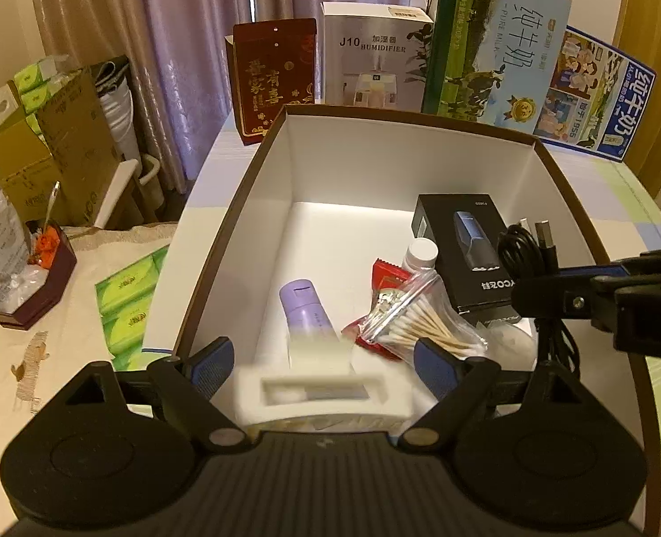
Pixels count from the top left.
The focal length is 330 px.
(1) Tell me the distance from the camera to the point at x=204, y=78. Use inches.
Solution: 45.3 inches.
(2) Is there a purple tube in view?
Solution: Yes.
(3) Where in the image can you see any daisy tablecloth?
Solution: Daisy tablecloth not found.
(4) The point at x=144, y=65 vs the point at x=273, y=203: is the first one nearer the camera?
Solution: No.
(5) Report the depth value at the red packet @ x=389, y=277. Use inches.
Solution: 10.0 inches.
